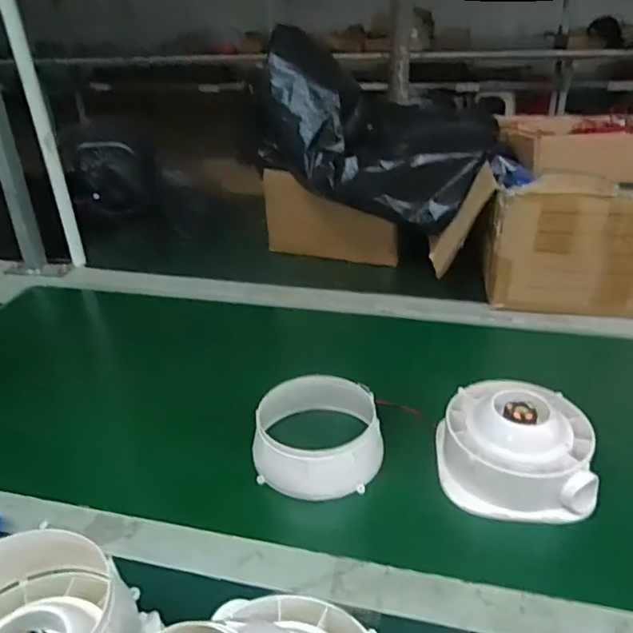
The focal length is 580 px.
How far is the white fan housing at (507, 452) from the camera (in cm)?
54.5
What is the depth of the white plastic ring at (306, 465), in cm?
55.7
